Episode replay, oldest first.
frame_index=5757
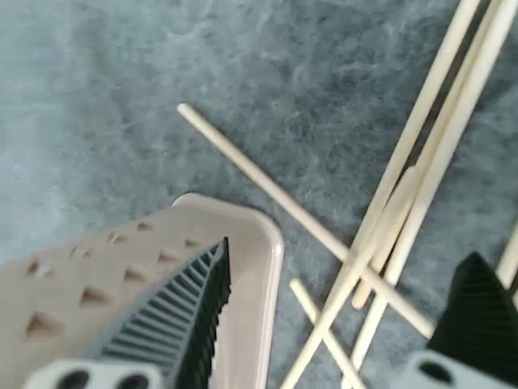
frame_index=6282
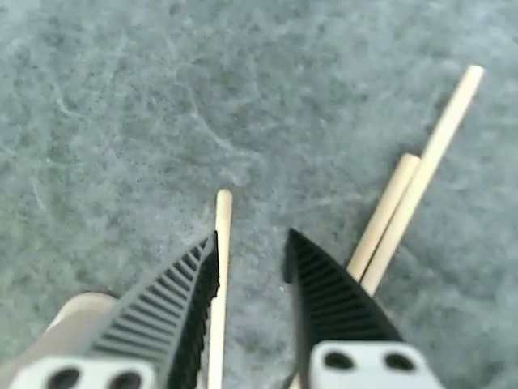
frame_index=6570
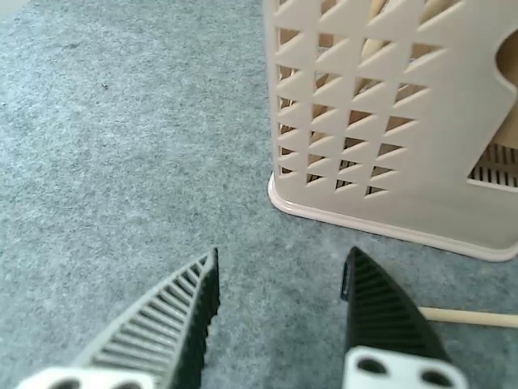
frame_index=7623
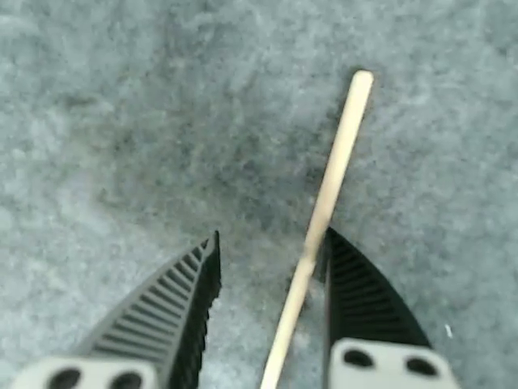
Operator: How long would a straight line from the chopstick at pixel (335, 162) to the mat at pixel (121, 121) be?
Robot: 2.8 inches
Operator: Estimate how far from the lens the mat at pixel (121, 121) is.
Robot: 4.7 inches
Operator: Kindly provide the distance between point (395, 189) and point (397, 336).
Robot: 1.9 inches
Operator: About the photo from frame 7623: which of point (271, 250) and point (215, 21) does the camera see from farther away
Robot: point (271, 250)
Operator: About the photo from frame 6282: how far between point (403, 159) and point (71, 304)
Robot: 5.8 inches
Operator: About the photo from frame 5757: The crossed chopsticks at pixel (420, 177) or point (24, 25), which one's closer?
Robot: the crossed chopsticks at pixel (420, 177)
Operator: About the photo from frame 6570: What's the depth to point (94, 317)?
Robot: 7.0 inches
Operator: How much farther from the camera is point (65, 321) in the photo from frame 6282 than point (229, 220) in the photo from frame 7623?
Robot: 1.0 inches
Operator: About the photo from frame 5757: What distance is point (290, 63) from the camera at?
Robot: 6.6 inches
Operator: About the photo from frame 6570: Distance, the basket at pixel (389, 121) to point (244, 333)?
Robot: 4.4 inches
